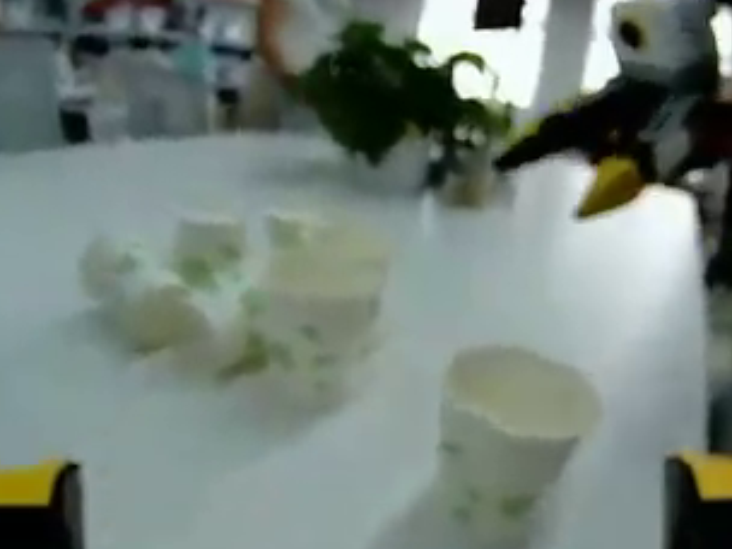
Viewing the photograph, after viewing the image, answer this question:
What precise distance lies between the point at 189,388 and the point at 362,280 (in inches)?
5.26

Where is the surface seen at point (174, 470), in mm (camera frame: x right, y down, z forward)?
(-101, 105, 246)

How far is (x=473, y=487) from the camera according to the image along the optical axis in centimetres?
21.1

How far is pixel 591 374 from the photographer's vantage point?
1.314 ft

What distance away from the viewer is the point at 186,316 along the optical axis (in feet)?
1.061

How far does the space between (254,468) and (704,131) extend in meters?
0.364

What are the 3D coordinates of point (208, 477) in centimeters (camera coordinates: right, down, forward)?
(-8.2, 10.8, 24.7)

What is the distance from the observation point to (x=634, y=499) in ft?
0.854

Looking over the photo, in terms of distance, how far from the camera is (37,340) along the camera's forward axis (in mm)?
323

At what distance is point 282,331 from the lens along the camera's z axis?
296 millimetres

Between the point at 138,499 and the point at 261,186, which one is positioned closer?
the point at 138,499

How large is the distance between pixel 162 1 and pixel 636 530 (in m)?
5.628

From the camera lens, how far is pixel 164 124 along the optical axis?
99.29 inches

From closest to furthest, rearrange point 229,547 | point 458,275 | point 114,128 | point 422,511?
point 229,547 → point 422,511 → point 458,275 → point 114,128

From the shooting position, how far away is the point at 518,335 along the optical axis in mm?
451

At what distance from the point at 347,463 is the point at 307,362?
0.065 m

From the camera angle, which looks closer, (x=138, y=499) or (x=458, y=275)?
(x=138, y=499)
